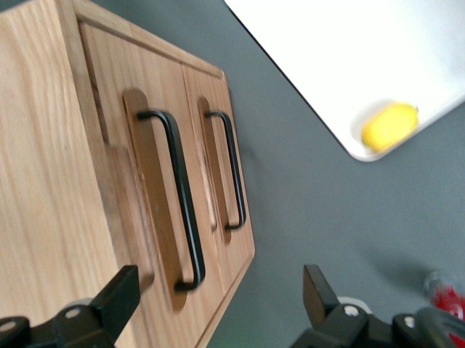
From this photo, how wide is the yellow fruit at pixel (x=389, y=125)? Don't use digits.

five centimetres

For this image, determine the depth of the cream tray at pixel (x=349, y=43). Don't use digits.

forty-two centimetres

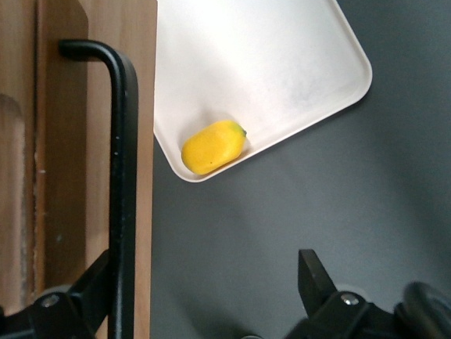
From this photo, how wide is the small yellow fruit at pixel (x=212, y=147)? Don't use digits.

five centimetres

For this image, determine the depth of the small yellow fruit at pixel (x=212, y=147). Don't use digits.

thirty-four centimetres

